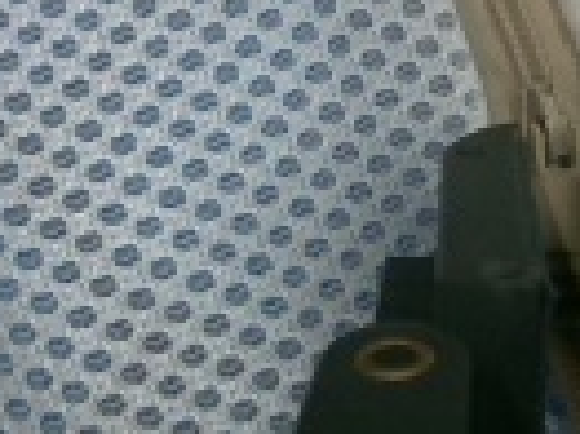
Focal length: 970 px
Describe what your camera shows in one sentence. A pale fabric with a repeating pattern of dark bluish spots fills most of the view, with a beige zipped edge at the right and dark gripper parts, one with a brass-coloured ring, at the lower right.
What's the depth to the zip slider at column 560, row 126 in centimetres? Leave out the unit. 9.4
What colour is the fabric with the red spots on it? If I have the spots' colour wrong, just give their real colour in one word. Blue
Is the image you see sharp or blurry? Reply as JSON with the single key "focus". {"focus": "blurry"}
What distance separates the point at column 400, row 157 from the camera in centimetres? Leave out the unit. 9.8
How far is the point at column 400, row 157 away from the zip slider at column 560, row 126 in centimetres? Leave out the unit. 1.7
